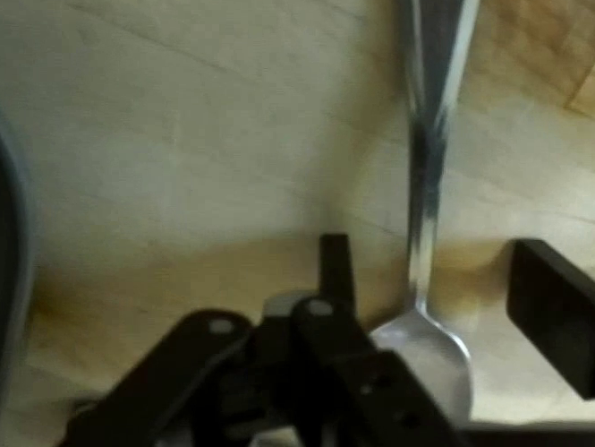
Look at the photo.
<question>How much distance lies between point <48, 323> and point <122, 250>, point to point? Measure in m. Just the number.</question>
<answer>0.039</answer>
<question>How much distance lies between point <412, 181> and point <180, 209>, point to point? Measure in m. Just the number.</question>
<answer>0.061</answer>
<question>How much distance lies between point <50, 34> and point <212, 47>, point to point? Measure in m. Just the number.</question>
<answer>0.039</answer>
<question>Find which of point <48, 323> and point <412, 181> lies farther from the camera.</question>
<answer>point <48, 323></answer>
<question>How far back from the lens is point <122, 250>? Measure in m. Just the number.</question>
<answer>0.182</answer>
